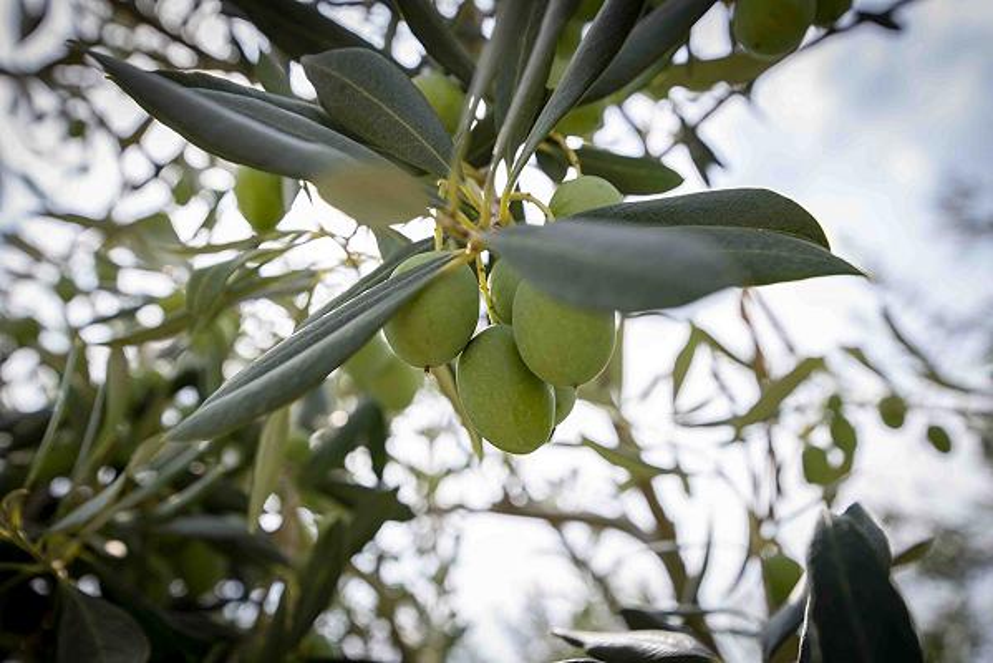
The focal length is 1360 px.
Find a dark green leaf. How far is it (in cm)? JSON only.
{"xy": [657, 261], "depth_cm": 19.3}
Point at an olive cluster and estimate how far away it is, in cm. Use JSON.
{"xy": [513, 337], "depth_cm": 27.0}
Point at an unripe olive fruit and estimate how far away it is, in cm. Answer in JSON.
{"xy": [504, 393], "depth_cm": 26.6}
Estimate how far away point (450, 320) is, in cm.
25.9
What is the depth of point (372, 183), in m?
0.228
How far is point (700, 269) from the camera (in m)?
0.190
